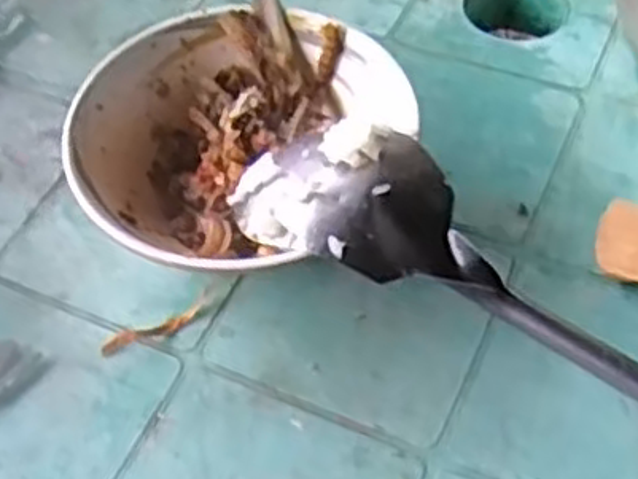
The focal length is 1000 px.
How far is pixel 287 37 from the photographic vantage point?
0.463 metres

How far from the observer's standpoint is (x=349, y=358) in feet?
1.352

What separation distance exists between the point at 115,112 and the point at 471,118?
0.172m

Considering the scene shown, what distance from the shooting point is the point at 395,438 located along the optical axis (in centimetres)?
39.1

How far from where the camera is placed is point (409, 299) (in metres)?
0.429

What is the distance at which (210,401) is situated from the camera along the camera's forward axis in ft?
1.316

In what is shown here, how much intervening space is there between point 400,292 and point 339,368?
0.045 metres

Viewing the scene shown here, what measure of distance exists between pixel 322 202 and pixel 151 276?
93 mm

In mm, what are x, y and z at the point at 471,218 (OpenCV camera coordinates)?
(69, -9, 454)

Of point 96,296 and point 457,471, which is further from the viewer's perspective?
point 96,296

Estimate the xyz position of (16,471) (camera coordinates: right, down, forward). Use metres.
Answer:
(-0.117, 0.090, 0.382)

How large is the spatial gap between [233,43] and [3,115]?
12.7 cm

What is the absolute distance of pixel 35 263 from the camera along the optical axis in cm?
44.6

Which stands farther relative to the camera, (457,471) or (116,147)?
(116,147)

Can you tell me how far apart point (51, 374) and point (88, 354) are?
0.68 inches

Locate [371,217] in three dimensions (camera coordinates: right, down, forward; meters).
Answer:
(0.020, -0.009, 0.387)

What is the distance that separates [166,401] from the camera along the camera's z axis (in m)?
0.401

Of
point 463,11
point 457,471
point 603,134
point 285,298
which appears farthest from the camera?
point 463,11

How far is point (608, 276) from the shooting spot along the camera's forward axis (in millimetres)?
428

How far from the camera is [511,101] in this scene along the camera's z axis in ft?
1.639

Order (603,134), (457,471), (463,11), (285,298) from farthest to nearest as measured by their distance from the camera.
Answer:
(463,11), (603,134), (285,298), (457,471)

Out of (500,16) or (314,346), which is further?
(500,16)

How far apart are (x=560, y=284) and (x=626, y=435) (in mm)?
71
